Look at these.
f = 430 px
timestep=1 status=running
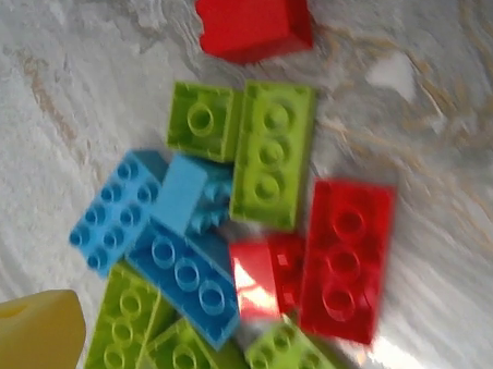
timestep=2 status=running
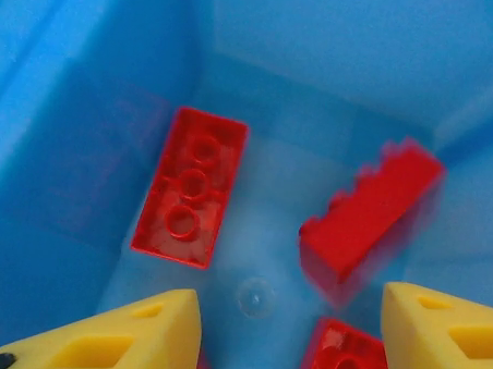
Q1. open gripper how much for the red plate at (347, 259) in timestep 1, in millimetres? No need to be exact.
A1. 33 millimetres.

